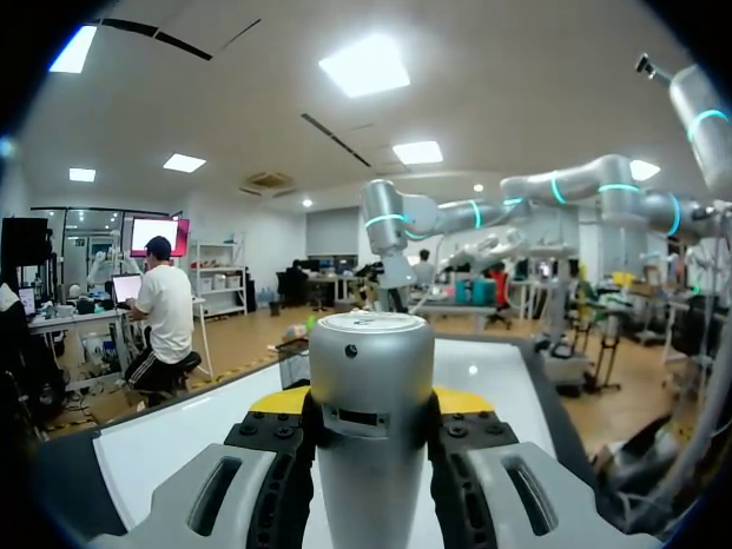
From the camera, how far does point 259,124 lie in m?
2.277

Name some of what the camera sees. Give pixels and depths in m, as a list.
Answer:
- probe [374,379]: 0.077 m

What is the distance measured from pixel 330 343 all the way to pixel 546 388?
0.537 metres

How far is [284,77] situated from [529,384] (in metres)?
2.489

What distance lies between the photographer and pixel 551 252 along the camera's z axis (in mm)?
1650

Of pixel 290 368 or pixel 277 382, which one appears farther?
pixel 277 382

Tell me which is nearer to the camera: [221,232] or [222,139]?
[222,139]

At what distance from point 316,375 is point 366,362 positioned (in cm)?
2.3

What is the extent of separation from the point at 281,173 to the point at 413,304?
3414mm

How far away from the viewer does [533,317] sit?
13.546 feet

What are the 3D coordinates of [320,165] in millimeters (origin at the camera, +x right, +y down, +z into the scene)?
(-739, -1732, 3660)

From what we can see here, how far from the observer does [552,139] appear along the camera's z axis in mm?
2113

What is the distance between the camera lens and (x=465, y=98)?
183.0 centimetres

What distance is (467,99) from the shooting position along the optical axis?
184.5 centimetres

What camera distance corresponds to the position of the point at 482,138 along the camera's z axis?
2555mm

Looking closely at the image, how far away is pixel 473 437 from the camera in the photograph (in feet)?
0.199

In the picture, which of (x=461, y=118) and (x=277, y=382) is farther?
(x=461, y=118)

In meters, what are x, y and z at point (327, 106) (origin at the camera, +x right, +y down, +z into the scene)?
(-0.411, -1.710, 2.104)
